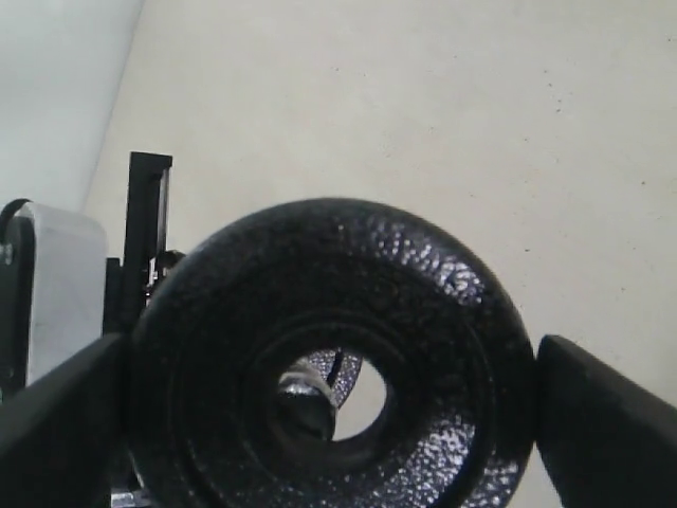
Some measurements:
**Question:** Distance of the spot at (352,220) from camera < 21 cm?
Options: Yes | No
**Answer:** Yes

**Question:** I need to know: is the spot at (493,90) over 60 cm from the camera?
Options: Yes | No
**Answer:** No

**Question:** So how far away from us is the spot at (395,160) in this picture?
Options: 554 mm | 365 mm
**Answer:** 365 mm

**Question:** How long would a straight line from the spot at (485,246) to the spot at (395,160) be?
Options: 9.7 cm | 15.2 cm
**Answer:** 9.7 cm

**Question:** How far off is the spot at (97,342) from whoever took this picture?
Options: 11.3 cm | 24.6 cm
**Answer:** 11.3 cm

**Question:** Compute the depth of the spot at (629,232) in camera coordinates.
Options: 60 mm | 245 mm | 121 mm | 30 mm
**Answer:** 245 mm

